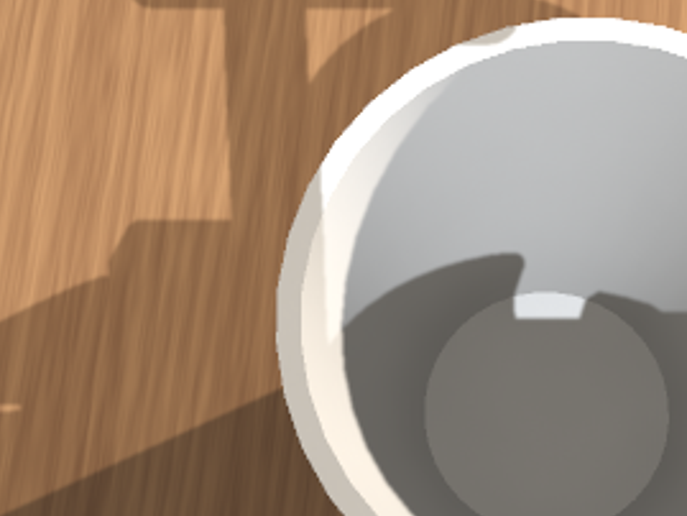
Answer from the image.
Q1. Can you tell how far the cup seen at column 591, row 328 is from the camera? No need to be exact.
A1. about 27cm

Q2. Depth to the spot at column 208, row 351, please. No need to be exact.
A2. about 28cm

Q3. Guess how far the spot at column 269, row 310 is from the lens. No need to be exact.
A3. about 28cm

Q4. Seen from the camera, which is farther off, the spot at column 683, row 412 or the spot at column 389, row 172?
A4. the spot at column 683, row 412

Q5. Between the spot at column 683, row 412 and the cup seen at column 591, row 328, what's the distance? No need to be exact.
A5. about 3cm

